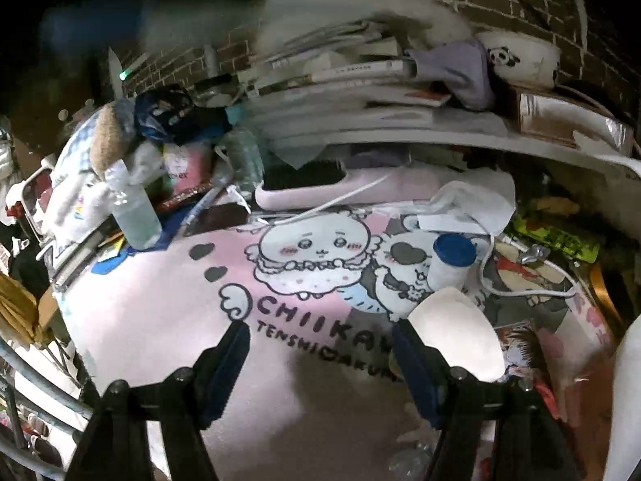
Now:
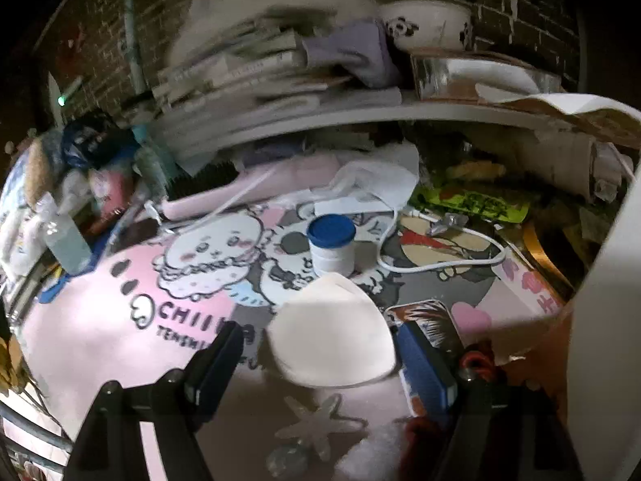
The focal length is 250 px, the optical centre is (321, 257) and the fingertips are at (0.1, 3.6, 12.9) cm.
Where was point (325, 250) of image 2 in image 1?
[450, 267]
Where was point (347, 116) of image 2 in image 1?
[458, 137]
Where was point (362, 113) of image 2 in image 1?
[472, 138]
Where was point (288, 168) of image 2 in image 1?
[396, 177]
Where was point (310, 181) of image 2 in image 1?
[414, 194]
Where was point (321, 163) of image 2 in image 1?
[425, 178]
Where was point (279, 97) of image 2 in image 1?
[389, 105]
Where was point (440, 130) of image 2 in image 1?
[527, 161]
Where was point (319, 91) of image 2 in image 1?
[431, 107]
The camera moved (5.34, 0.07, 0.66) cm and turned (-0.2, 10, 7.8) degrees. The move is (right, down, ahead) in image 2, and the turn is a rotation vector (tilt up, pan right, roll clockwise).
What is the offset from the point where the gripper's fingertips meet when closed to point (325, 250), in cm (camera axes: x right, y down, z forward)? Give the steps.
In image 1: (450, 267)
Lens distortion: too large to triangulate
Depth: about 14.6 cm
Right of the camera = (x - centre x) * depth / focal length = (325 - 321) * 14.6 / 250 = 0.2 cm
Down from the camera = (y - centre y) * depth / focal length = (250 - 257) * 14.6 / 250 = -0.4 cm
From the fingertips = (right, down, depth) - fingertips = (0.2, -0.4, 14.6) - (0.1, 3.6, 12.9) = (0.1, -4.0, 1.7) cm
Is that point where the fingertips would close? no
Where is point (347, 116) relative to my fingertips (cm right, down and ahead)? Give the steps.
In image 1: (458, 137)
Lens distortion: too large to triangulate
Depth: about 19.4 cm
Right of the camera: about 2.3 cm
Down from the camera: about -12.4 cm
From the fingertips = (right, down, depth) - fingertips = (2.3, -12.4, 19.4) - (0.1, 3.6, 12.9) = (2.2, -16.0, 6.5) cm
Is that point where the fingertips would close? no
